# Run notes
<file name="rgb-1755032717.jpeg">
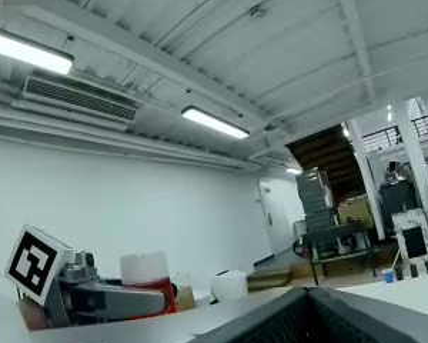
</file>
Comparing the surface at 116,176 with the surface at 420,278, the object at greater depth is the surface at 116,176.
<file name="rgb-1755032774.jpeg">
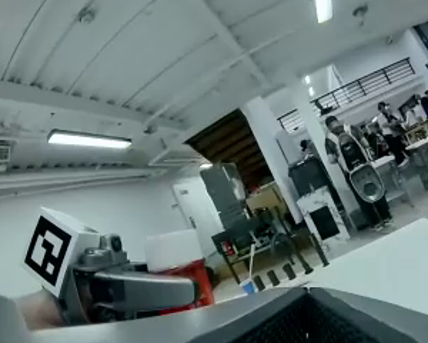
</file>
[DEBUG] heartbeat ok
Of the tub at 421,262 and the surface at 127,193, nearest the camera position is the tub at 421,262.
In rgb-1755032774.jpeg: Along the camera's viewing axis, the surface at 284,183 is 3.55 m out.
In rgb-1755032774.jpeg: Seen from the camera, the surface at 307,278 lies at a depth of 0.98 m.
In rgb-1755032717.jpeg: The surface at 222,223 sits 4.40 m from the camera.
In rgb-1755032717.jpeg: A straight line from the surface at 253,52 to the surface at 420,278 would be 2.56 m long.
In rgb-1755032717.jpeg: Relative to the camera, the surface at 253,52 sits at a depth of 2.22 m.
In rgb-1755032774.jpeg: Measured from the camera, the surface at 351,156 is 2.15 m away.
